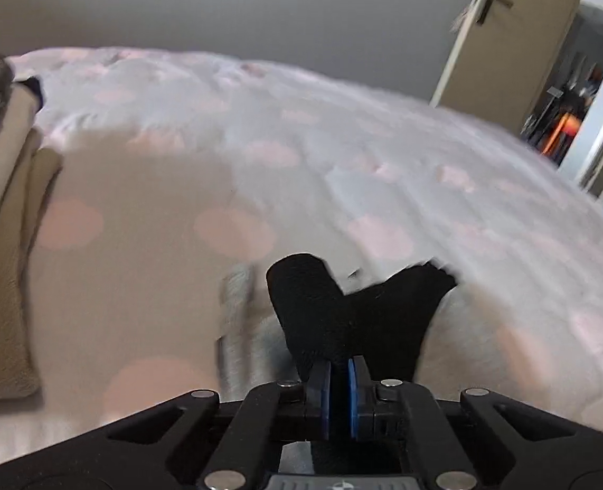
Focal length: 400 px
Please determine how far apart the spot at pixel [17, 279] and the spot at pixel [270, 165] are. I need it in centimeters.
32.3 cm
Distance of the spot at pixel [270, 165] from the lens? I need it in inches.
18.1 in
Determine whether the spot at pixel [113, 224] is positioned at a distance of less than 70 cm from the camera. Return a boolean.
true
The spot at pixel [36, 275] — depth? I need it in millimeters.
235 mm
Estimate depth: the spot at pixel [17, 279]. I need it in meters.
0.183 m
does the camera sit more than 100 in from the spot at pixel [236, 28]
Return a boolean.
false
